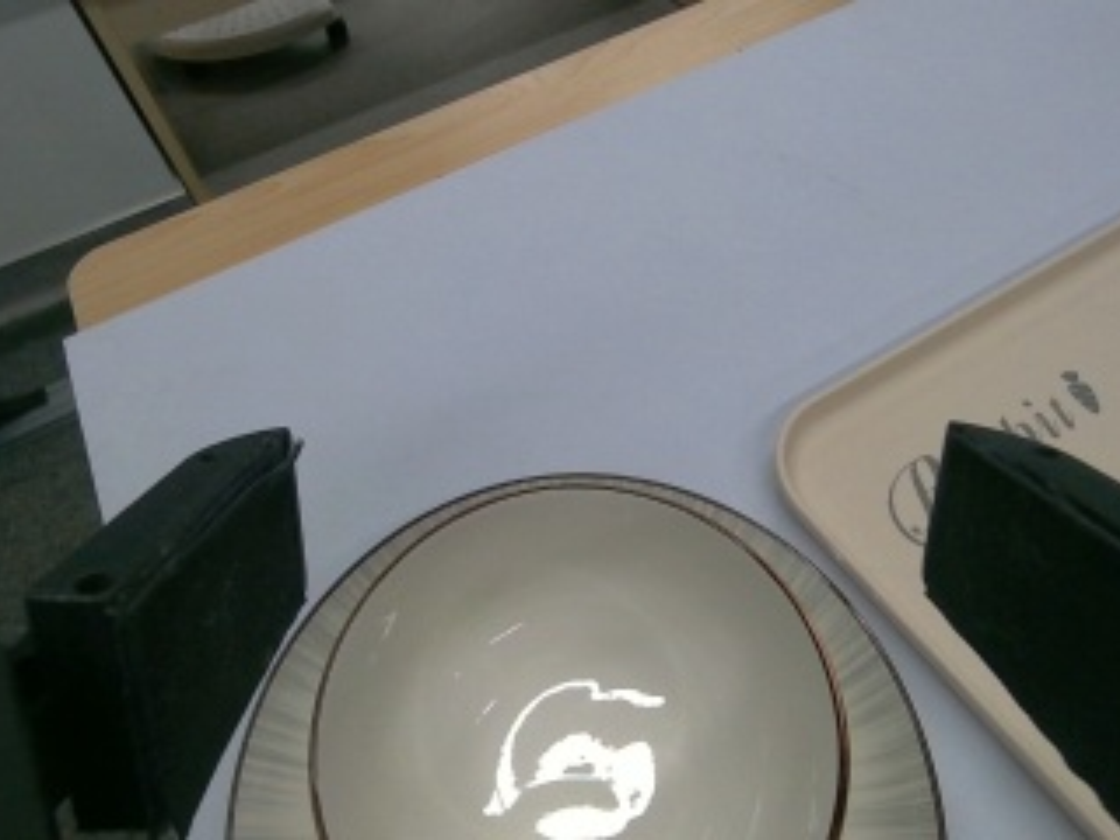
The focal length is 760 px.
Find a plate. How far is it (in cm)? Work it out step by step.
Position in the image: (579, 691)
Opposite edges: (330, 663), (824, 663)
Apparent size = 824 - 330 = 494 px
Actual size ~ 14.2 cm
Distance from the camera = focal length * actual size / apparent size = 760 * 14.2 / 494 = 21.8 cm
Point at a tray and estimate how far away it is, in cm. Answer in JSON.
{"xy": [1111, 358], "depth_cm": 28.8}
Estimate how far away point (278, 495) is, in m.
0.087
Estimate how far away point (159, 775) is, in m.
0.065
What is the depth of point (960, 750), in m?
0.215
